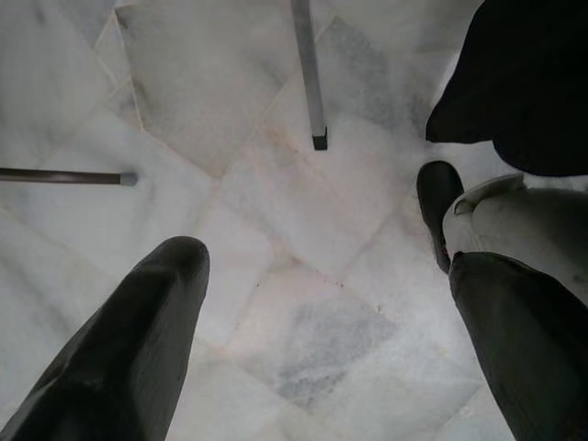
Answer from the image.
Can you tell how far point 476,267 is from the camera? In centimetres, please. Close to 9.2 centimetres.
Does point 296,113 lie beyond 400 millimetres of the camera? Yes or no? yes
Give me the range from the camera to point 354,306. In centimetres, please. Close to 65.8 centimetres.
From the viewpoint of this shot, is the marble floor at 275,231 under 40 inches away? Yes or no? yes
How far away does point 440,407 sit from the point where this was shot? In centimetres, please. I'd say 66.9 centimetres.
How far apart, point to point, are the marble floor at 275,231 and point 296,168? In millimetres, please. Roughly 115 millimetres in a straight line.
